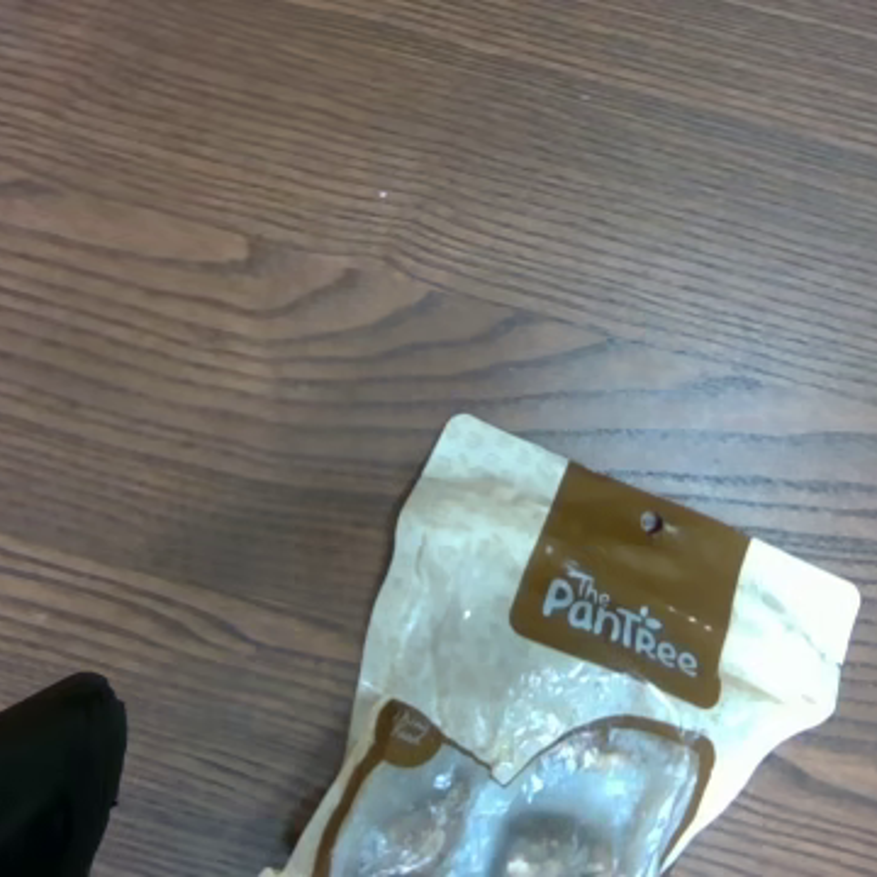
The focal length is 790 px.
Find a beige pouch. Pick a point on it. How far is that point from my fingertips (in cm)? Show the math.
Where the fingertips would meet: at (523, 721), depth ≈ 9.5 cm
Beige pouch: at (607, 644), depth ≈ 24.7 cm
Ahead = object depth − fingertip depth = 24.7 − 9.5 = 15.2 cm
Right of the fingertips ≈ 2.5 cm
Down from the fingertips ≈ 3.0 cm
Straight-line distance = √(ahead² + right² + down²) = √(15.2² + 2.5² + 3.0²) = 15.7 cm
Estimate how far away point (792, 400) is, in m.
0.286
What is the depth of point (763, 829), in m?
0.274
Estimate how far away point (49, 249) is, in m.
0.282
